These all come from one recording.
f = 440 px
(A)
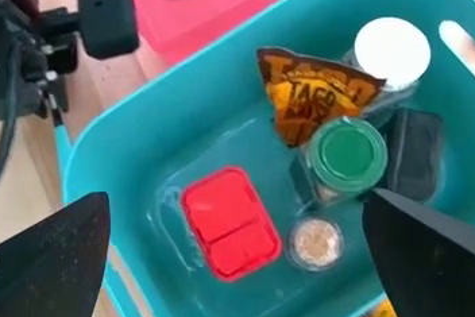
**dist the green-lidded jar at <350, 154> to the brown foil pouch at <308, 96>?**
2.5 inches

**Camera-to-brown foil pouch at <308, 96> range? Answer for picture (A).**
12.0 inches

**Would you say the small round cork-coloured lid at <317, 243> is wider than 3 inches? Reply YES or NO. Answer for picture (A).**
NO

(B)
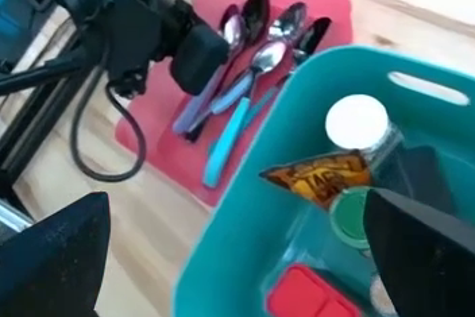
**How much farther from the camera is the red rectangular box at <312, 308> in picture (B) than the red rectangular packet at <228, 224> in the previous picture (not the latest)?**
2.1 inches

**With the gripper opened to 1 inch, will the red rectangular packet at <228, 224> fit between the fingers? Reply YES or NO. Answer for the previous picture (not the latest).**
NO

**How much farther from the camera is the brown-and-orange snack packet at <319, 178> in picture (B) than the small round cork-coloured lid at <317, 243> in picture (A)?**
2.8 inches

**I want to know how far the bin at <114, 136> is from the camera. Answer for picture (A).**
11.4 inches

